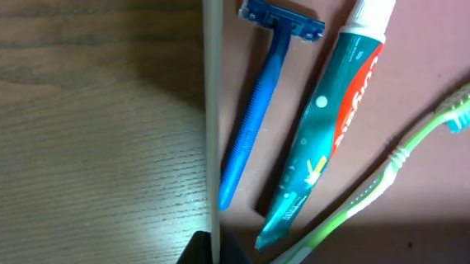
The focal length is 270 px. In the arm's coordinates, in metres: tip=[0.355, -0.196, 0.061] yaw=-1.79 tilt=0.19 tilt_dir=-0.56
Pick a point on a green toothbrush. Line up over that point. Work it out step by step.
Green toothbrush: pixel (450, 115)
Spot straight below the gripper: (199, 172)
Error right in the picture ≈ 0.144 m
Error up in the picture ≈ 0.038 m
Picture right, in the arm's axes = (cos(yaw), sin(yaw)) = (cos(-1.79), sin(-1.79)) = (-0.217, -0.976)
Picture up, in the arm's axes = (-sin(yaw), cos(yaw)) = (0.976, -0.217)
Move = error right × picture right + error up × picture up = 0.144 × (-0.217, -0.976) + 0.038 × (0.976, -0.217) = (0.006, -0.149) m
New position = tip + move = (0.355, -0.196) + (0.006, -0.149) = (0.361, -0.345) m
Length of the move = √(0.006² + (-0.149)²) = 0.149 m
Lined up before moving (within 0.02 m)? 0.149 ≥ 0.02, so no
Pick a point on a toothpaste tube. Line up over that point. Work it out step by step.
Toothpaste tube: pixel (331, 107)
Spot straight below the gripper: (199, 172)
Error right in the picture ≈ 0.068 m
Error up in the picture ≈ 0.043 m
Picture right, in the arm's axes = (cos(yaw), sin(yaw)) = (cos(-1.79), sin(-1.79)) = (-0.217, -0.976)
Picture up, in the arm's axes = (-sin(yaw), cos(yaw)) = (0.976, -0.217)
Move = error right × picture right + error up × picture up = 0.068 × (-0.217, -0.976) + 0.043 × (0.976, -0.217) = (0.027, -0.076) m
New position = tip + move = (0.355, -0.196) + (0.027, -0.076) = (0.382, -0.272) m
Length of the move = √(0.027² + (-0.076)²) = 0.081 m
Lined up before moving (within 0.02 m)? 0.081 ≥ 0.02, so no
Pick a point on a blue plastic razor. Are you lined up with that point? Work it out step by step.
Blue plastic razor: pixel (285, 21)
Spot straight below the gripper: (199, 172)
Error right in the picture ≈ 0.043 m
Error up in the picture ≈ 0.084 m
Picture right, in the arm's axes = (cos(yaw), sin(yaw)) = (cos(-1.79), sin(-1.79)) = (-0.217, -0.976)
Picture up, in the arm's axes = (-sin(yaw), cos(yaw)) = (0.976, -0.217)
Move = error right × picture right + error up × picture up = 0.043 × (-0.217, -0.976) + 0.084 × (0.976, -0.217) = (0.073, -0.060) m
New position = tip + move = (0.355, -0.196) + (0.073, -0.060) = (0.428, -0.256) m
Length of the move = √(0.073² + (-0.060)²) = 0.094 m
Lined up (within 0.02 m)? 0.094 ≥ 0.02, so no
